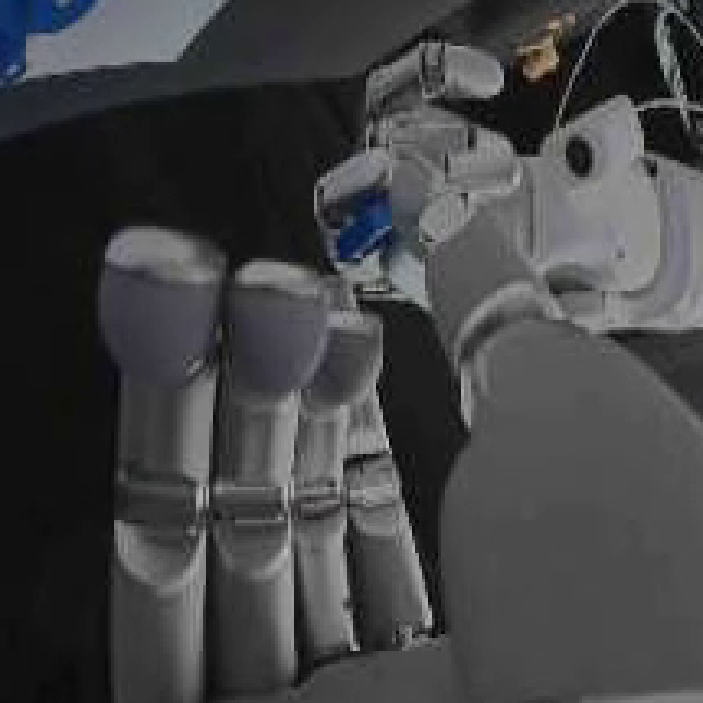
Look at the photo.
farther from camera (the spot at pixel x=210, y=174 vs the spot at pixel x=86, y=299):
The spot at pixel x=210, y=174.
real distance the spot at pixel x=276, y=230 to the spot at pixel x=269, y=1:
782 mm.
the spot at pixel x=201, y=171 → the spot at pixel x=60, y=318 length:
420 mm.
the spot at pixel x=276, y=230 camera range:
1097 mm.
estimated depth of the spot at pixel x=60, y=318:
610 mm.
